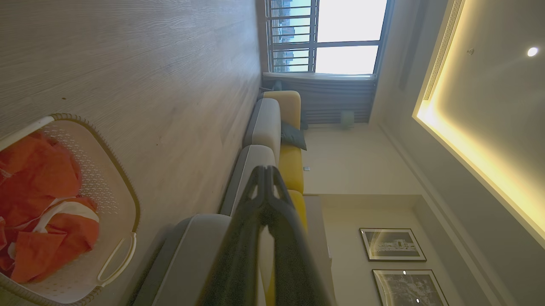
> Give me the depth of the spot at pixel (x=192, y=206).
106.7 centimetres
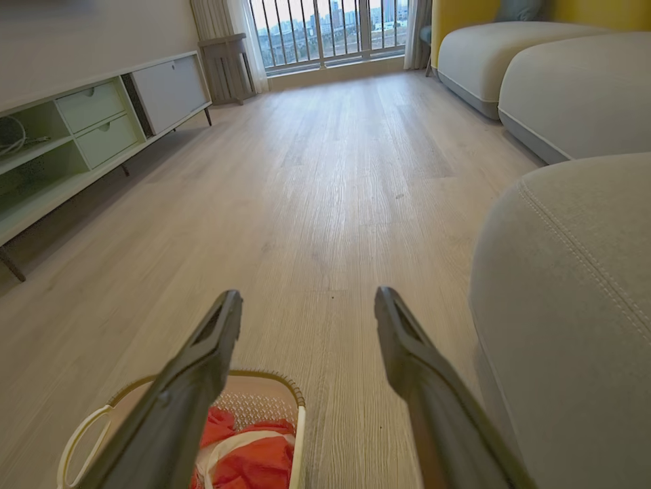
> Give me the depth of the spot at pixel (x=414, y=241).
96.6 centimetres
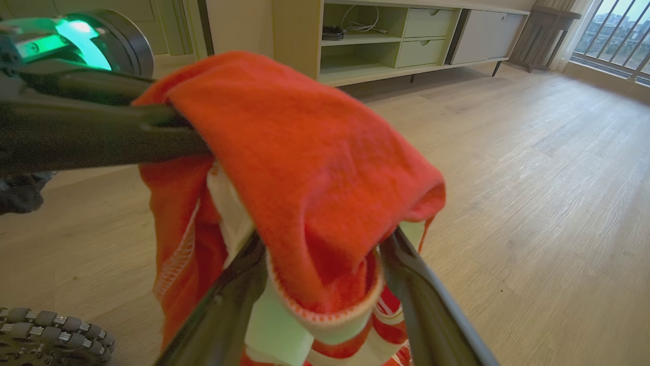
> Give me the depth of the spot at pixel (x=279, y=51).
134.3 centimetres
